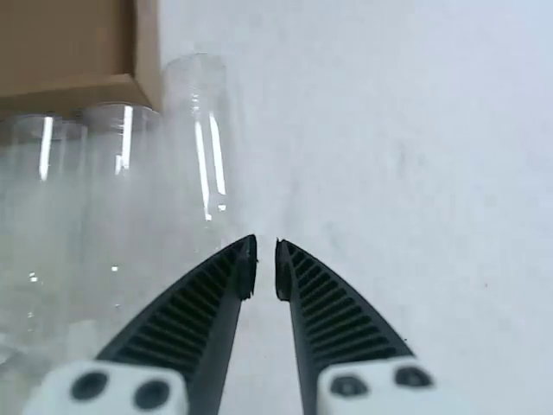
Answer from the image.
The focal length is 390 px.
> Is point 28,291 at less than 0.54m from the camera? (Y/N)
Y.
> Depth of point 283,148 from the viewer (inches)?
Approx. 10in.
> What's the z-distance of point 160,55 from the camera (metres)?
Approx. 0.27m.
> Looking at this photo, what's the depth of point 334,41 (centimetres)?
Approx. 28cm.
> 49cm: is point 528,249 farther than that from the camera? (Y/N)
N.
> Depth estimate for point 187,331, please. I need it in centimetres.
Approx. 9cm.
